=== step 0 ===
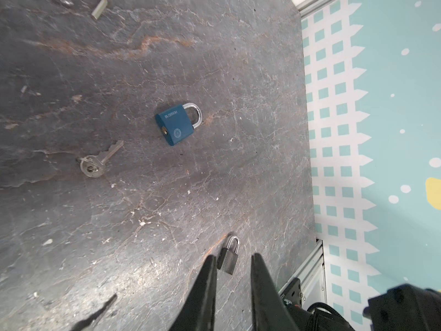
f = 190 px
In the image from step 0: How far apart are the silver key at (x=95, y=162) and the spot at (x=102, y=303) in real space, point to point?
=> Close to 12 centimeters.
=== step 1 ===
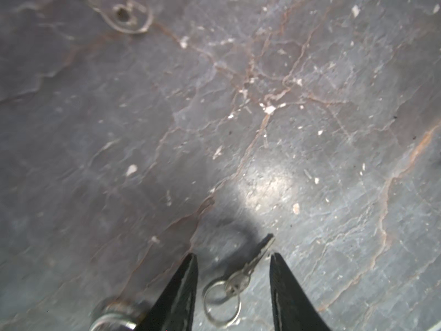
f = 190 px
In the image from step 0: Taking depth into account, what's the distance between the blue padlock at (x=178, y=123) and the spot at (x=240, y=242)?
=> I'd say 21 centimeters.
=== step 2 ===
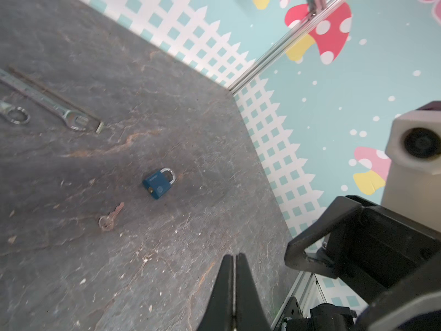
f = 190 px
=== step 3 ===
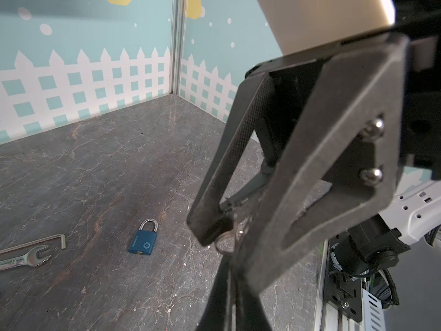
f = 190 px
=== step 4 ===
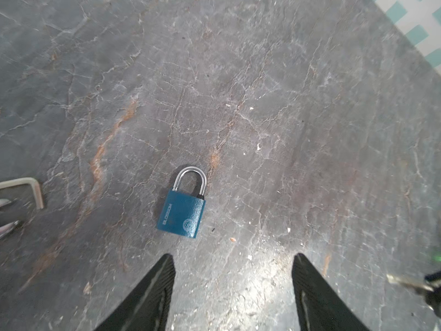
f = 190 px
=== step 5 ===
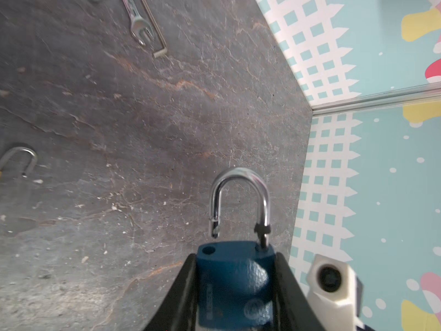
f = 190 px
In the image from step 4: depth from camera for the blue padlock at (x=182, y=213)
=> About 18 centimeters.
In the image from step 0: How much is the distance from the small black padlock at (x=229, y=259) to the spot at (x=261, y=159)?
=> That's roughly 19 centimeters.
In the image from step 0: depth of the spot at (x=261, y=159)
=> Somewhere near 37 centimeters.
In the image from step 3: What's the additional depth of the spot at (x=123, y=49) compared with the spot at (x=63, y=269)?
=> by 29 centimeters
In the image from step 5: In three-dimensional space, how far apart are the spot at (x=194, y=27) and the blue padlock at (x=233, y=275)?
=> Approximately 34 centimeters.
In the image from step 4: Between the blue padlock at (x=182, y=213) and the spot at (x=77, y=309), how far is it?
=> Straight line: 11 centimeters.
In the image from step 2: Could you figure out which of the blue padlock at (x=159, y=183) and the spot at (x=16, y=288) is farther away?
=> My answer is the blue padlock at (x=159, y=183).
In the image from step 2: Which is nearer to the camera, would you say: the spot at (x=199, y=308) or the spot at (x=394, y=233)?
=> The spot at (x=394, y=233) is closest.
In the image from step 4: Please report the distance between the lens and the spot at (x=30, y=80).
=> Close to 19 centimeters.
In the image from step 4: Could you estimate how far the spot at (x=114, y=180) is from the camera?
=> Roughly 18 centimeters.
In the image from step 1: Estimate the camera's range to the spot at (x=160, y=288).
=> I'd say 10 centimeters.
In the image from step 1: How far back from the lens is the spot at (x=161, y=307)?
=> Close to 6 centimeters.
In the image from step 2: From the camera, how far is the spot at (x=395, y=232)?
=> About 13 centimeters.
